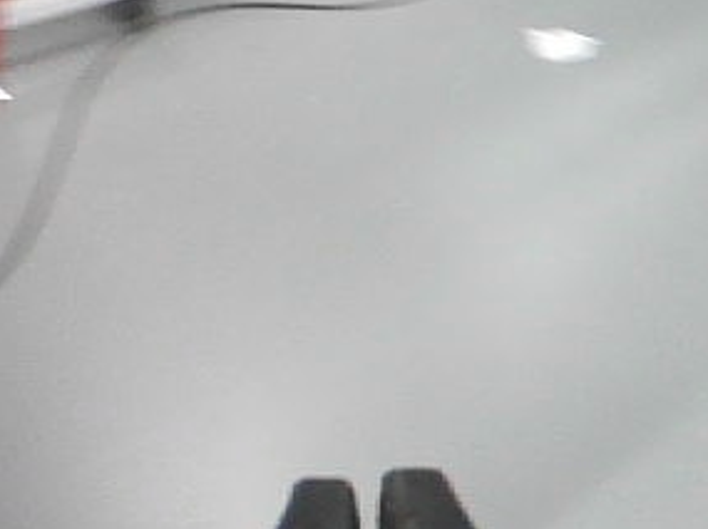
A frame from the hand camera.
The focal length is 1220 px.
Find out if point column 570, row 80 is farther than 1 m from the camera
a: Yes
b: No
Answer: a
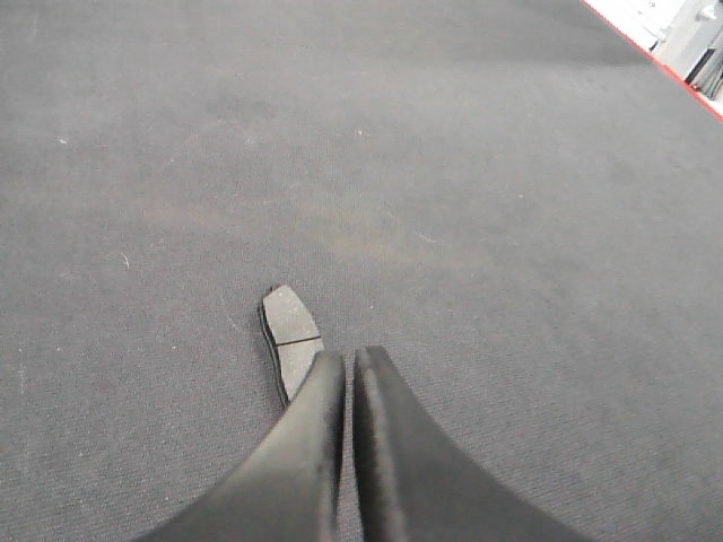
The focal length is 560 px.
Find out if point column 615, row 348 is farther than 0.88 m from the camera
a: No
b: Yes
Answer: a
